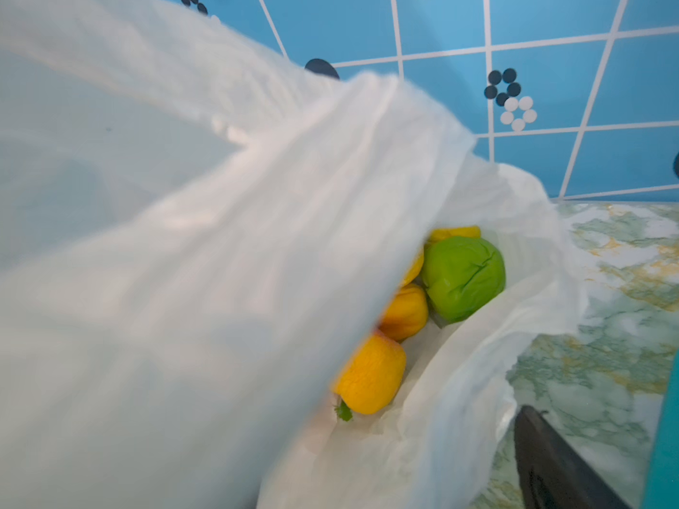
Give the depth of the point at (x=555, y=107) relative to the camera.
About 304 millimeters from the camera.
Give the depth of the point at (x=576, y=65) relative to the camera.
About 272 millimeters from the camera.
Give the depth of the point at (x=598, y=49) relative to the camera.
About 255 millimeters from the camera.
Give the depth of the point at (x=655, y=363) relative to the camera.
About 208 millimeters from the camera.
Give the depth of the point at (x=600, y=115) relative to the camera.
About 287 millimeters from the camera.
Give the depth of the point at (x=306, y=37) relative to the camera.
About 389 millimeters from the camera.
